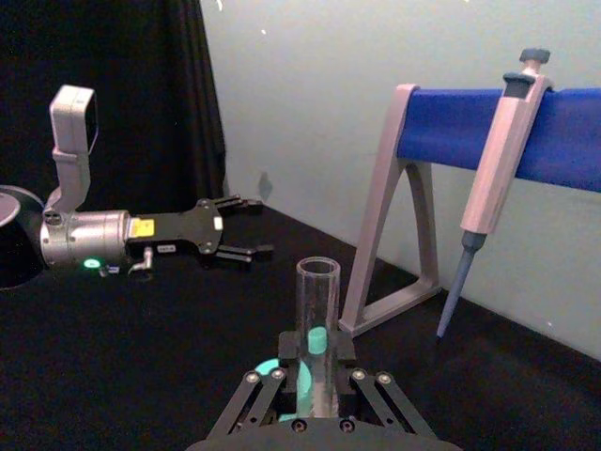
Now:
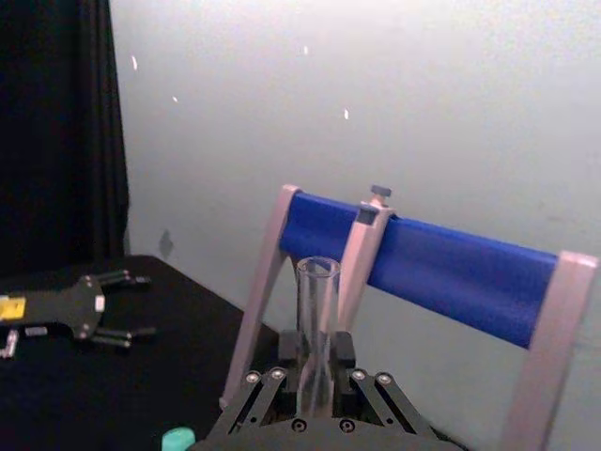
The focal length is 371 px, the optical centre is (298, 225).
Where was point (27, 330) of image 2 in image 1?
[159, 247]
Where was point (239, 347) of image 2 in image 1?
[357, 265]
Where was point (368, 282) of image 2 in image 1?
[516, 173]
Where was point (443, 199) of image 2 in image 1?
out of view
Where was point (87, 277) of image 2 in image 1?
[204, 201]
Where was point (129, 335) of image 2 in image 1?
[249, 252]
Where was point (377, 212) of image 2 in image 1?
[531, 82]
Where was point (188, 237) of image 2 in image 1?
[286, 175]
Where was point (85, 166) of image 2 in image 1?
[184, 118]
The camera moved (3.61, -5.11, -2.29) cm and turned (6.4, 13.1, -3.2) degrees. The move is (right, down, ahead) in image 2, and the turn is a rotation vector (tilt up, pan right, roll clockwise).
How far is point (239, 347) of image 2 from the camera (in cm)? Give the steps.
Same point in image 1: (357, 265)
Lens distortion: small
Without the rotation = (357, 265) rotated by (-6.4, -13.1, 3.2) degrees = (268, 308)
Parallax in y = 308 - 347 = -39 px
Pixels from centre = 308 - 225 = 83 px
Depth = (focal length * move down - pixels from centre * move ahead) / parallax = (371 * (-5.11) - 83 * (-2.29)) / (-39) = (-1895.81 - (-190.07)) / (-39) = -1705.74 / (-39) = 43.7 cm
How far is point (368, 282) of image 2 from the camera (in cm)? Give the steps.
Same point in image 1: (516, 173)
Lens distortion: small
Without the rotation = (516, 173) rotated by (-6.4, -13.1, 3.2) degrees = (414, 227)
Parallax in y = 227 - 282 = -55 px
Pixels from centre = 227 - 225 = 2 px
Depth = (focal length * move down - pixels from centre * move ahead) / parallax = (371 * (-5.11) - 2 * (-2.29)) / (-55) = (-1895.81 - (-4.58)) / (-55) = -1891.23 / (-55) = 34.4 cm
